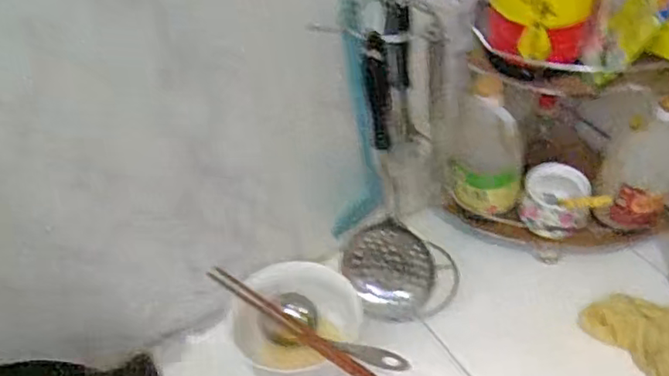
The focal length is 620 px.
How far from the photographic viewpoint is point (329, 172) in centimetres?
77.2

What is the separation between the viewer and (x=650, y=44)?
635 millimetres

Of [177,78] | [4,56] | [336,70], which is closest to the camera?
[4,56]

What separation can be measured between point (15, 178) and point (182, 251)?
0.208 m

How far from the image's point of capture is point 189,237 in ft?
2.459

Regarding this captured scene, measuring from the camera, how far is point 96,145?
24.93 inches

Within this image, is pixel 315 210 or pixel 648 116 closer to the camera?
pixel 648 116

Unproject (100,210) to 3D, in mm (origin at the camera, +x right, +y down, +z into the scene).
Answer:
(-241, 25, 675)

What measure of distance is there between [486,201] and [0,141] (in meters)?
0.535

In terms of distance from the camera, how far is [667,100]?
2.123 feet

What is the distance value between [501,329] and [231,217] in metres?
0.382

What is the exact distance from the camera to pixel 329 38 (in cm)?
70.7

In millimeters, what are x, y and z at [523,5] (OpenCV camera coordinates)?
(196, -187, 642)

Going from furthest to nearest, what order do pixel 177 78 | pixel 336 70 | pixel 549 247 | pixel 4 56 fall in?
pixel 549 247 → pixel 336 70 → pixel 177 78 → pixel 4 56

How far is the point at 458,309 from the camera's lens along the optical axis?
2.640 ft

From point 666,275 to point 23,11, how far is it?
2.492 feet

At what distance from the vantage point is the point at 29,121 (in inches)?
23.32

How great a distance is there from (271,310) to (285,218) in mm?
121

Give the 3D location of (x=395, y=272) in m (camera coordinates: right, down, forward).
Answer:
(0.073, 0.101, 0.729)

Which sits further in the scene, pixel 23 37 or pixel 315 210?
pixel 315 210

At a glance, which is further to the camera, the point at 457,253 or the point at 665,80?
the point at 457,253

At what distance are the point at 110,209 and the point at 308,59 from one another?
0.868 ft

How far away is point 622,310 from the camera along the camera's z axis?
69.4 cm
